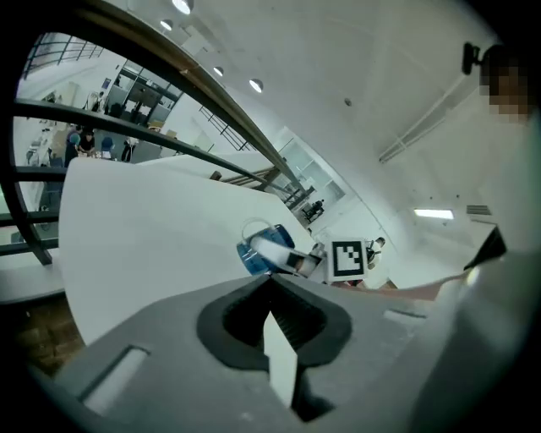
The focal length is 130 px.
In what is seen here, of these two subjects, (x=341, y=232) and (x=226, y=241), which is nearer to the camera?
(x=226, y=241)

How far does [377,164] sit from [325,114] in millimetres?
2268

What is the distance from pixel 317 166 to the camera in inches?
177.30

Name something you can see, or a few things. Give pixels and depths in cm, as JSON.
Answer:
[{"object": "cup", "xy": [248, 257], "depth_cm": 22.7}]

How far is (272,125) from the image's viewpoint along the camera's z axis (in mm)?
4168

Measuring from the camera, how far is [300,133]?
3776 millimetres

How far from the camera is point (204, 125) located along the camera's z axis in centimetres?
458.3

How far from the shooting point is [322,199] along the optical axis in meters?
4.630

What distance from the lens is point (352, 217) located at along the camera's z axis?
359.8cm

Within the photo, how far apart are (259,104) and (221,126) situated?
184.1 cm

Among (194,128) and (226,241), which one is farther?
(194,128)

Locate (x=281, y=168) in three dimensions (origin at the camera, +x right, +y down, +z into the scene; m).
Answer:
(0.094, -0.394, 1.053)

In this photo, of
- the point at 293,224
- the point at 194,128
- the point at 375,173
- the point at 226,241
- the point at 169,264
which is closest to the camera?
the point at 169,264

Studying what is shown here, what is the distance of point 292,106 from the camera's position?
139.56 inches

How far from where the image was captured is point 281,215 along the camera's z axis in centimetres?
83.3

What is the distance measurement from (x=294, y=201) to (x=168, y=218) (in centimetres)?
398.5

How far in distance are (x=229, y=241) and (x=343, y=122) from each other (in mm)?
4785

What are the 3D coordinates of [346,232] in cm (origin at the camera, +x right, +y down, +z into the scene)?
(240.8, 57.7, 367.6)
